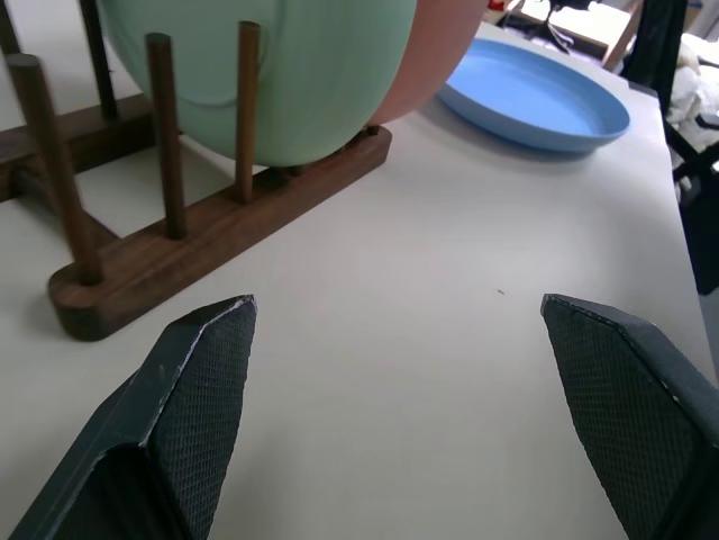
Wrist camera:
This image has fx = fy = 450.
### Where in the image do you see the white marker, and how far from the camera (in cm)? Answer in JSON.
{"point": null, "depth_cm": null}

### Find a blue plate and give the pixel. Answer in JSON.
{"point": [537, 100]}

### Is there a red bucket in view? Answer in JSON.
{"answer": false}

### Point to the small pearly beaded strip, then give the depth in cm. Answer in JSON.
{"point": null, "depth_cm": null}

